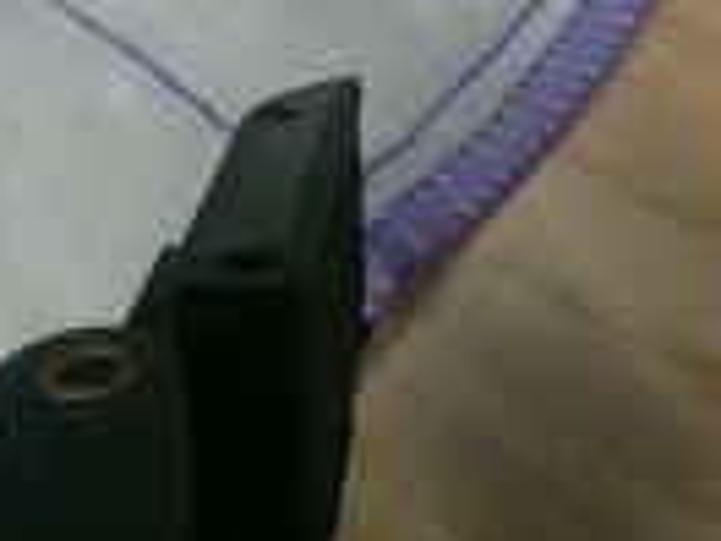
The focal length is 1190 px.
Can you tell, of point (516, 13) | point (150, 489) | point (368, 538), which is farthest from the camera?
point (516, 13)

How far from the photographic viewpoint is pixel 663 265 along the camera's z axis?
0.126m

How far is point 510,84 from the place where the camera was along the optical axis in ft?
0.443

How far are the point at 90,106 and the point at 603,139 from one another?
59 millimetres

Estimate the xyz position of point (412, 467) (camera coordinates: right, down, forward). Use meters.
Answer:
(0.005, 0.019, 0.120)

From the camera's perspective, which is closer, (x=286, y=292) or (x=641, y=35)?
(x=286, y=292)

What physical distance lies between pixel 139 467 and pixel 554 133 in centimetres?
8.1

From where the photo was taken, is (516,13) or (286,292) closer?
(286,292)

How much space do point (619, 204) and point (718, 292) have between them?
14 mm

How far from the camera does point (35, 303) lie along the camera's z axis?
0.129 meters

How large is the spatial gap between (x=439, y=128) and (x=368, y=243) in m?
0.016

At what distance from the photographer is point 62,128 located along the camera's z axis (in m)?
0.137

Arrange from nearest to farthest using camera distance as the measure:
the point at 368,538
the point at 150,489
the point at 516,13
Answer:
1. the point at 150,489
2. the point at 368,538
3. the point at 516,13

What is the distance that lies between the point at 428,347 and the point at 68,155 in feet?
0.152

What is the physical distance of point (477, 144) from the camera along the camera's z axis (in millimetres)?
133

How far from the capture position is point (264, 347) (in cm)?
7.3

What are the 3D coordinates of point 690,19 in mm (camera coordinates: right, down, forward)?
(40, -30, 138)

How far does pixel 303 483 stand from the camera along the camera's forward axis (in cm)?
7.6

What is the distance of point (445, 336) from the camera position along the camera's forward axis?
12.5 cm

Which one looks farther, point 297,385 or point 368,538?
point 368,538

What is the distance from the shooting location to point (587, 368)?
12.3 centimetres

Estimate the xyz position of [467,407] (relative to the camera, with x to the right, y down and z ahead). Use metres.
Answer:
(0.011, 0.014, 0.122)
